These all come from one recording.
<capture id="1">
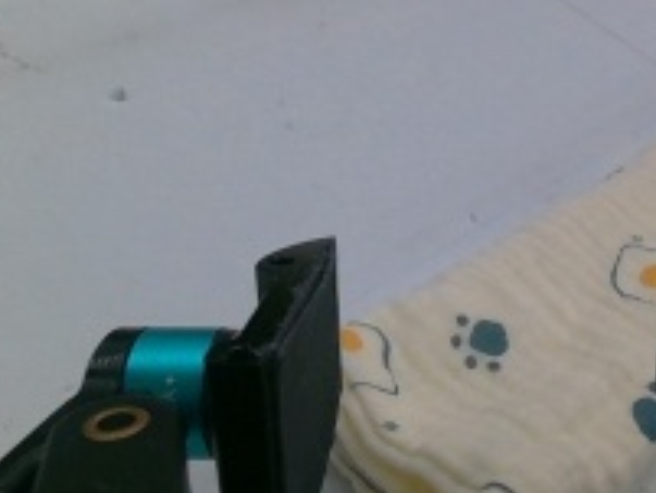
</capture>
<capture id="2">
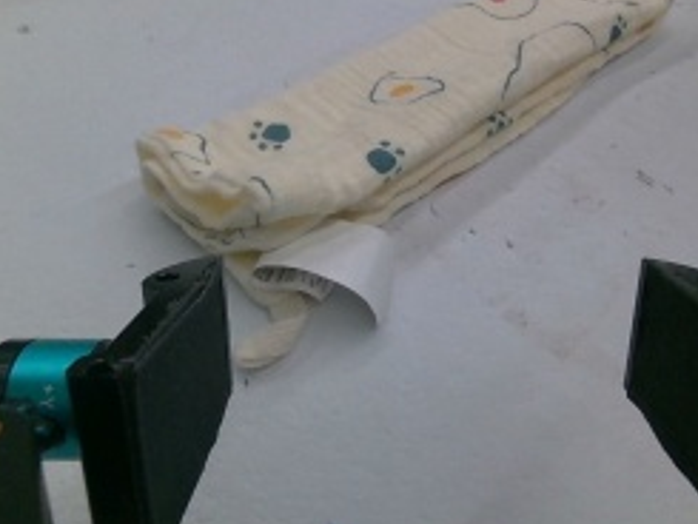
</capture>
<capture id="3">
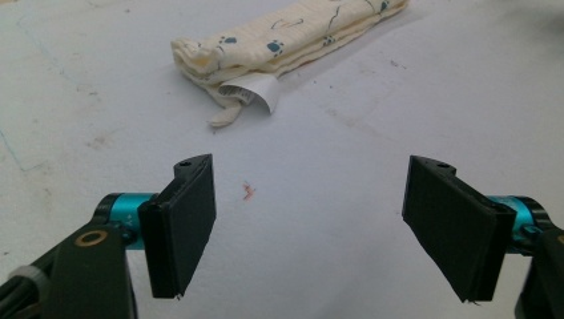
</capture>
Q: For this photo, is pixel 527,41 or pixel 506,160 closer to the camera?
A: Pixel 506,160.
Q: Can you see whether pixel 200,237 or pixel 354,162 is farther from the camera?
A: Pixel 354,162.
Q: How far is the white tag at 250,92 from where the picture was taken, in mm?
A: Approximately 213 millimetres.
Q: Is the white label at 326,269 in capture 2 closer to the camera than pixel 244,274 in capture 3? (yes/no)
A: No.
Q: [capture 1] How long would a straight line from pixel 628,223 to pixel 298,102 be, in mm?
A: Approximately 124 millimetres.
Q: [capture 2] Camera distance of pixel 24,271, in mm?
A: Approximately 199 millimetres.
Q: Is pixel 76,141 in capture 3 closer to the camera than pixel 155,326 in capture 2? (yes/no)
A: No.
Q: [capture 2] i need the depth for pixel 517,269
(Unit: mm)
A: Approximately 214 millimetres.
